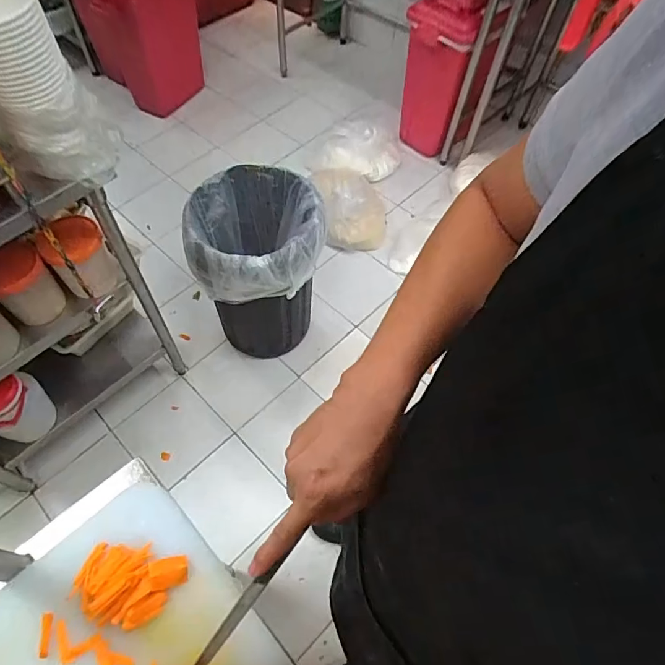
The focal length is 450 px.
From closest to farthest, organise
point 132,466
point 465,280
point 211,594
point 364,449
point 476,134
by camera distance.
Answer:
point 364,449, point 465,280, point 211,594, point 132,466, point 476,134

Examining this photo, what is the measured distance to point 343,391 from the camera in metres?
0.395

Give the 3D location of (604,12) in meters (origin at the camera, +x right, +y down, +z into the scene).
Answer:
(0.764, -0.908, 1.459)

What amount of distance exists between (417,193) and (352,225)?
455 millimetres

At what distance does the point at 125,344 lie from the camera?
147.0cm

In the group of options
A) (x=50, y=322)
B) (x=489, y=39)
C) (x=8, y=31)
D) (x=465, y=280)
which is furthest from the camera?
(x=489, y=39)

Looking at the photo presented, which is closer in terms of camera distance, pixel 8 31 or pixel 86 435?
pixel 8 31

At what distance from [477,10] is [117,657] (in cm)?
229.9

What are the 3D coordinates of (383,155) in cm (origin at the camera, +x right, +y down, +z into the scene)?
(23.0, -84.0, 227.8)

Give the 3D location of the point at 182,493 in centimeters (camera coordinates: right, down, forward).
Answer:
(-48.6, 52.1, 138.4)

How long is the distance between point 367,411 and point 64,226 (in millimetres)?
947

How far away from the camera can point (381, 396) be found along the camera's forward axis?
1.240ft

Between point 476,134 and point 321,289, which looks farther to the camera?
point 476,134

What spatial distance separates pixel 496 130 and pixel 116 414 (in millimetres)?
2200

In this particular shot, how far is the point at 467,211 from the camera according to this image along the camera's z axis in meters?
0.437

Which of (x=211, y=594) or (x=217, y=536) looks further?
(x=217, y=536)

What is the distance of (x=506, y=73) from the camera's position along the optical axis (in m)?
2.153

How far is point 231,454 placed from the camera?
1480 millimetres

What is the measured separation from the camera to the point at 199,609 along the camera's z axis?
453mm

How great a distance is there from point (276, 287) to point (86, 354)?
2.176ft

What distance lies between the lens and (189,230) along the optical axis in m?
1.211

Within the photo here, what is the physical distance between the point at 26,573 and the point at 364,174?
81.67 inches

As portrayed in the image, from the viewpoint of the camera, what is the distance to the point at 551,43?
2213 millimetres
